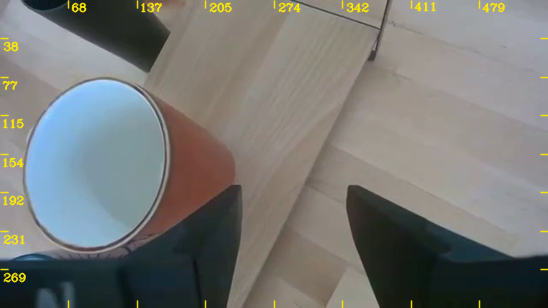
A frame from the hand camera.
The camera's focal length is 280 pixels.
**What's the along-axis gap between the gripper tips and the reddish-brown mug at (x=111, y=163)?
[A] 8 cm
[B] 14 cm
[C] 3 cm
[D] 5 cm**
D

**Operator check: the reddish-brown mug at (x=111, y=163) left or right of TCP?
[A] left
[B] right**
A

